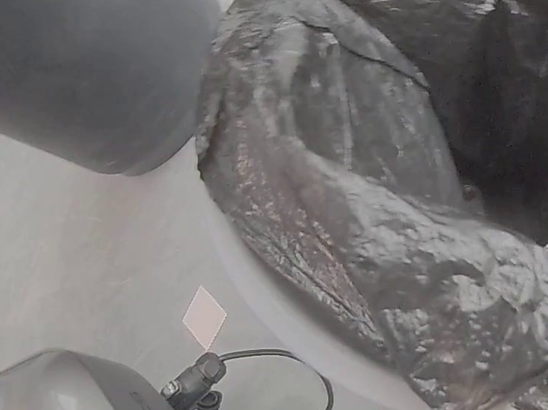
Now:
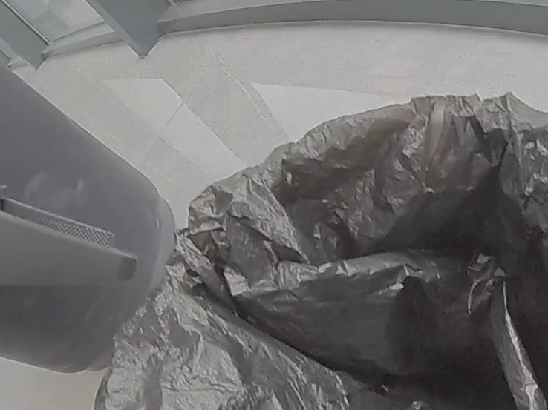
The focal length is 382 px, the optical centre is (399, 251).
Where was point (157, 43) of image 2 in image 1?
out of view
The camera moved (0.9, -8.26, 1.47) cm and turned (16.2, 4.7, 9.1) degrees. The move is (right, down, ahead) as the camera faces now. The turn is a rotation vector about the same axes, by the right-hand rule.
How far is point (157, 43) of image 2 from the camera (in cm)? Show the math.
Match in image 1: out of view, so can't triangulate
Depth by eye ≈ 80.9 cm
